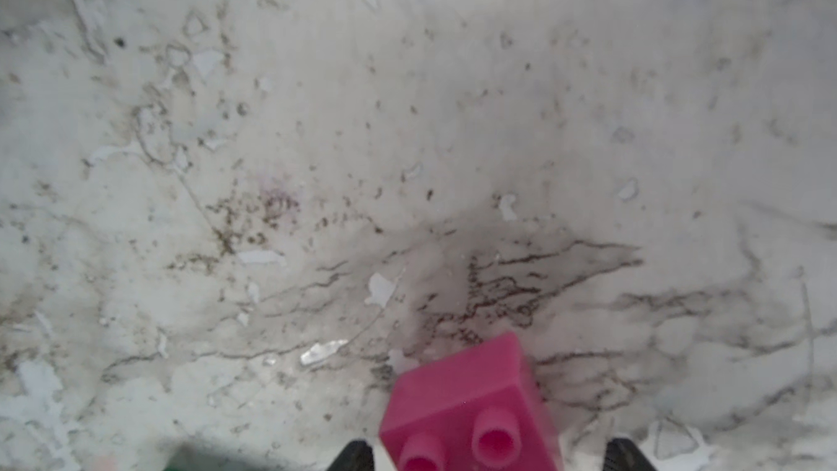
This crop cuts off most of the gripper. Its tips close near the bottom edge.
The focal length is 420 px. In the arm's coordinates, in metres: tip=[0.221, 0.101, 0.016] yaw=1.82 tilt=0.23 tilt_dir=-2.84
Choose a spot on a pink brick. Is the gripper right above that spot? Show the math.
Pink brick: pixel (468, 432)
Going straight down, the gripper lands at: (479, 468)
Gap right in the picture ≈ -0.002 m
Gap up in the picture ≈ 0.015 m
Picture right, in the arm's axes = (cos(yaw), sin(yaw)) = (cos(1.82), sin(1.82)) = (-0.247, 0.969)
Picture up, in the arm's axes = (-sin(yaw), cos(yaw)) = (-0.969, -0.247)
Move = gap right * picture right + gap up * picture up = -0.002 * (-0.247, 0.969) + 0.015 * (-0.969, -0.247) = (-0.014, -0.006) m
Target = tip + move = (0.221, 0.101) + (-0.014, -0.006) = (0.207, 0.095) m
Distance to move = sqrt((-0.014)^2 + (-0.006)^2) = 0.015 m
Lined up (within 0.02 m)? 0.015 < 0.02, so yes
